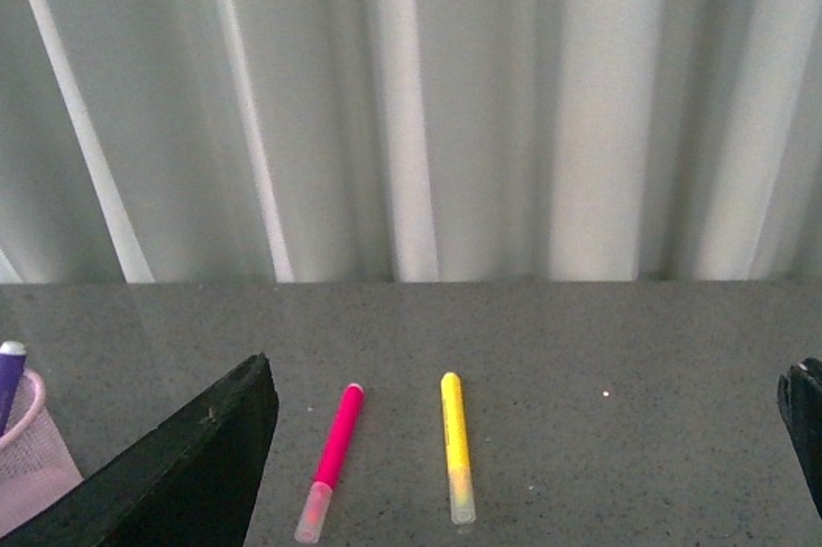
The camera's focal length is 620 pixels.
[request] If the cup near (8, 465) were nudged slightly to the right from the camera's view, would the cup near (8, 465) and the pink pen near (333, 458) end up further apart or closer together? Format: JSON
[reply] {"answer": "closer together"}
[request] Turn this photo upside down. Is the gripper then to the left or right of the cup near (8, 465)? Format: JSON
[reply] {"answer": "left"}
